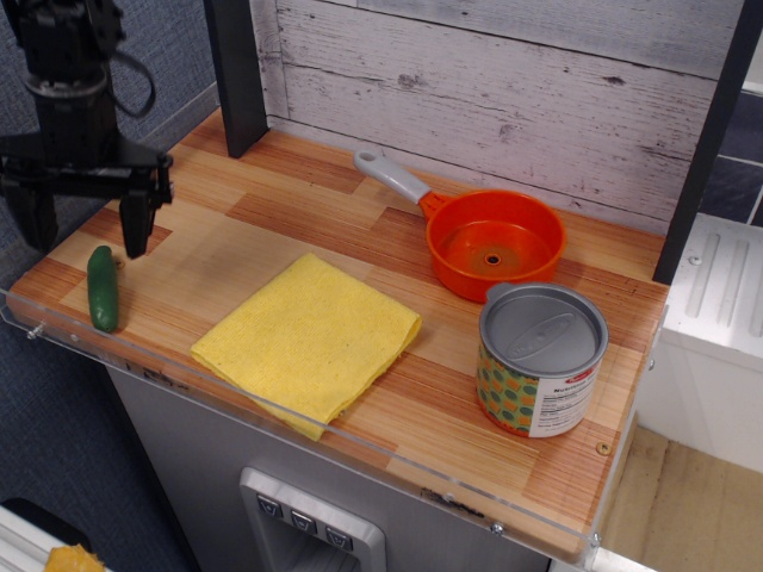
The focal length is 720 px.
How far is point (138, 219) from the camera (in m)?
0.419
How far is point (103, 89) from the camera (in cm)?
37.5
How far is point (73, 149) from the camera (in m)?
0.390
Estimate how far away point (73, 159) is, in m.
0.394
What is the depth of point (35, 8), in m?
0.350
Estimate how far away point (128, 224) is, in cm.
42.1
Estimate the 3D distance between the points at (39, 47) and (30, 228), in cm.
11.4
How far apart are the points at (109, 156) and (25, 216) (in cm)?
6.2
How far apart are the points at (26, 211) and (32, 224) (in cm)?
1.0
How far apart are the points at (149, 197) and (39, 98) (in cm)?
7.9
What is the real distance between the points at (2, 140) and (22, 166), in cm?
1.7
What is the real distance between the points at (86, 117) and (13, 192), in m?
0.067
